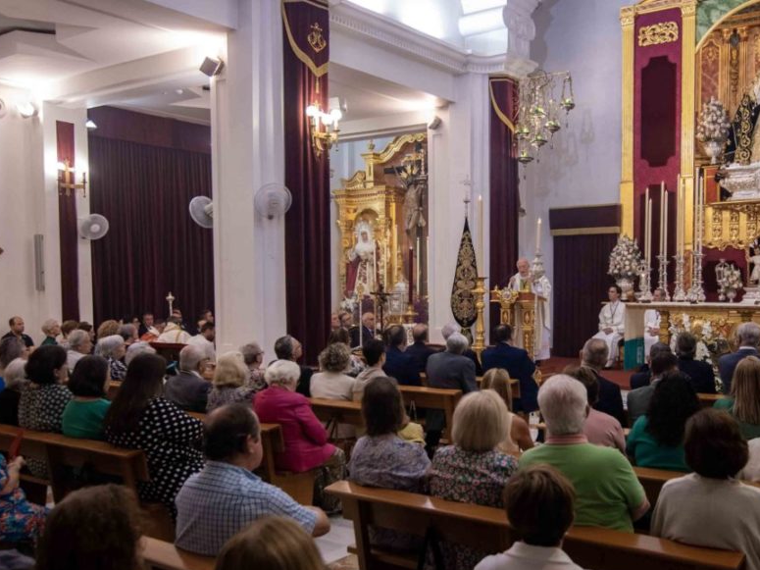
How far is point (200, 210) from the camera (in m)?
8.898
